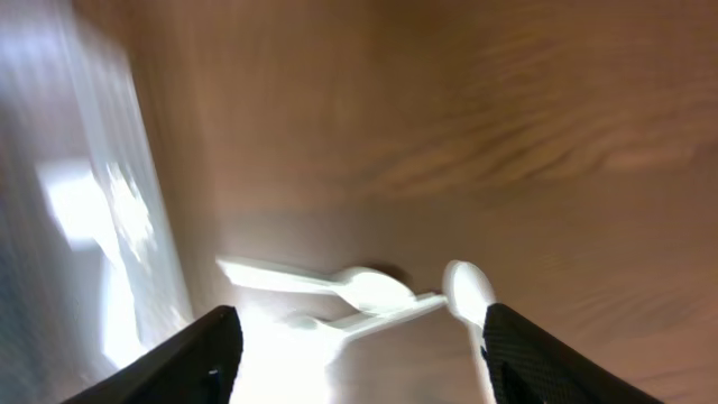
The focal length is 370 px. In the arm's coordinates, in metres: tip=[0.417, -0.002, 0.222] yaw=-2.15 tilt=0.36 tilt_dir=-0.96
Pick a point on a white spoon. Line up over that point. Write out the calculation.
White spoon: at (377, 295)
Going straight down, the gripper lands at: (320, 215)
Error right in the picture ≈ 0.054 m
Error up in the picture ≈ -0.077 m
Picture right, in the arm's axes = (cos(yaw), sin(yaw)) = (cos(-2.15), sin(-2.15)) = (-0.547, -0.837)
Picture up, in the arm's axes = (-sin(yaw), cos(yaw)) = (0.837, -0.547)
Move = error right × picture right + error up × picture up = 0.054 × (-0.547, -0.837) + (-0.077) × (0.837, -0.547) = (-0.094, -0.003) m
Target = tip + move = (0.417, -0.002) + (-0.094, -0.003) = (0.323, -0.005) m
Length of the move = √((-0.094)² + (-0.003)²) = 0.094 m
Lined up to begin with (within 0.02 m)? 0.094 ≥ 0.02, so no
